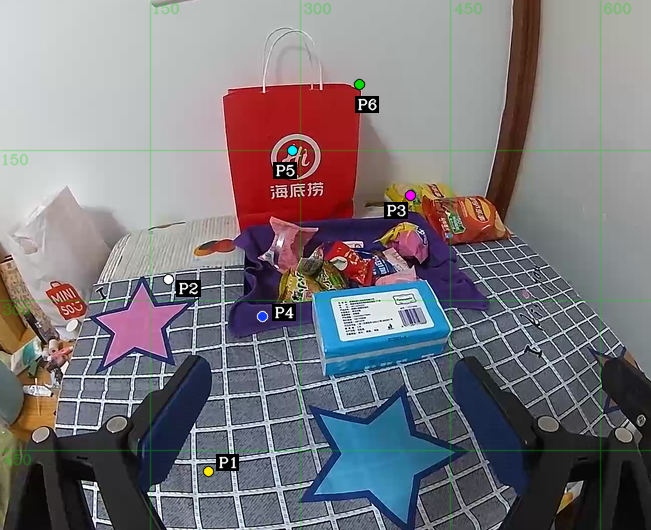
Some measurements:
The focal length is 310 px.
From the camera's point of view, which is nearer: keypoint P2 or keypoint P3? keypoint P2
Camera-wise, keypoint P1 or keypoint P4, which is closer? keypoint P1
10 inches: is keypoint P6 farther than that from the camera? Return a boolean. true
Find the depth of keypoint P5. 19.5 inches
